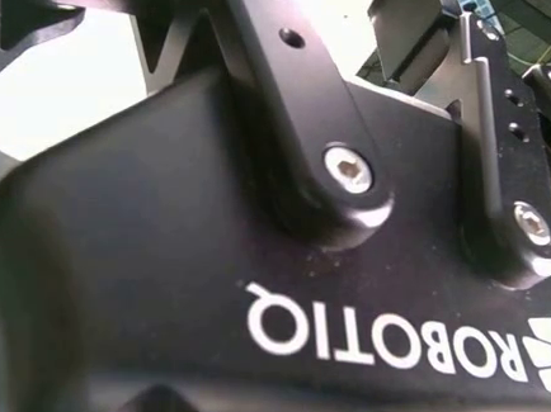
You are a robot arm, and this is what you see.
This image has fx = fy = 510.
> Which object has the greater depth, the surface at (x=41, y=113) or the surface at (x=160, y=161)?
the surface at (x=41, y=113)
